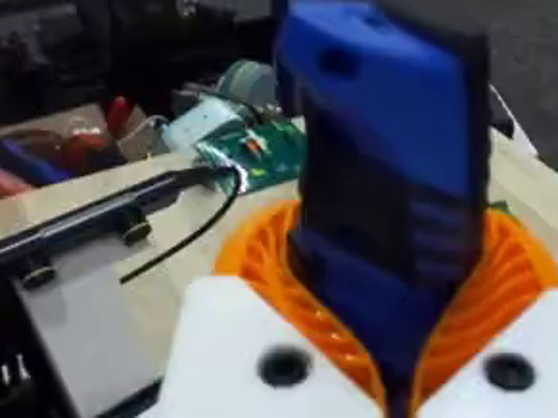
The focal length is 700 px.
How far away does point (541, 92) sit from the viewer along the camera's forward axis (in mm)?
2858

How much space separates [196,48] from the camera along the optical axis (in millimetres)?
2515

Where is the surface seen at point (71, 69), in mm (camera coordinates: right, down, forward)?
(-837, -574, 3002)

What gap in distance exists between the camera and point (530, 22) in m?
3.46

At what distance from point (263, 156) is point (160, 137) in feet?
0.90

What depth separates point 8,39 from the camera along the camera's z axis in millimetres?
3115

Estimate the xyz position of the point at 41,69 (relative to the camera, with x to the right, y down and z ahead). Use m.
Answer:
(-0.952, -0.569, 2.988)

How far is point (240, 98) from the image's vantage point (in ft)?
4.49

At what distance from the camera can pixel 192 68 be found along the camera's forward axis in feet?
8.27

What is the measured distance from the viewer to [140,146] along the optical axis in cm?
131.7

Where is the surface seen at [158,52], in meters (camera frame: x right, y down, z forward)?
(-0.415, -0.550, 2.518)

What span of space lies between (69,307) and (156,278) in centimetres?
44.1

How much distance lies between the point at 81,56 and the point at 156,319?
97.62 inches

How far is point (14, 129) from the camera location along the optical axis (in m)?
1.41

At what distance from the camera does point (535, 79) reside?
2.96 metres

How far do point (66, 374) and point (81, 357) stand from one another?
0.041 ft
